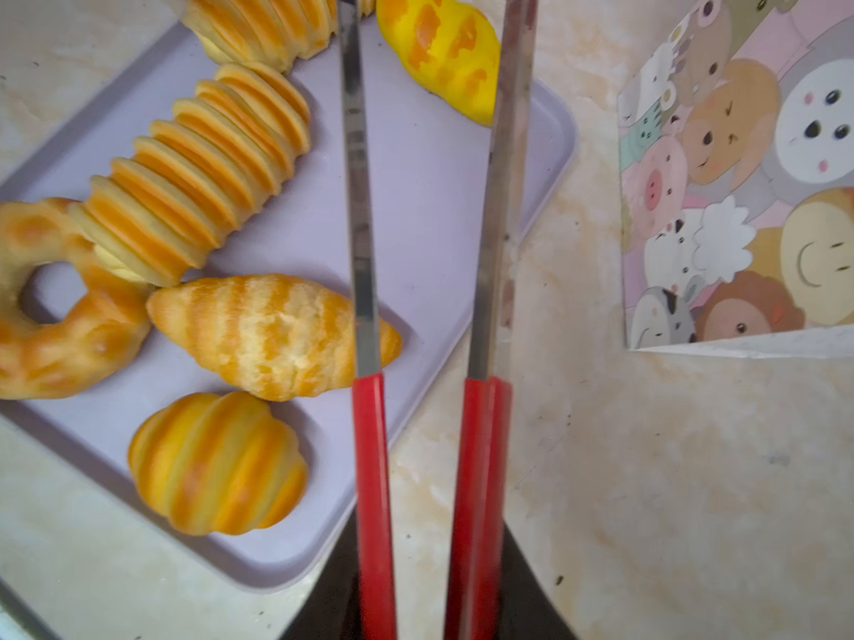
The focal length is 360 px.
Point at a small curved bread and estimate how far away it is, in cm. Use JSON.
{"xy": [268, 329], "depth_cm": 18.5}
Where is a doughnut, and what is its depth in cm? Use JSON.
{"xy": [15, 358], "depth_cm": 18.3}
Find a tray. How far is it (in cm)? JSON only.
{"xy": [428, 148], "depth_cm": 27.2}
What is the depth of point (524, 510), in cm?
24.9
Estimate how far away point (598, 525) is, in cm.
25.7
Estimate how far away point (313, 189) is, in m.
0.251
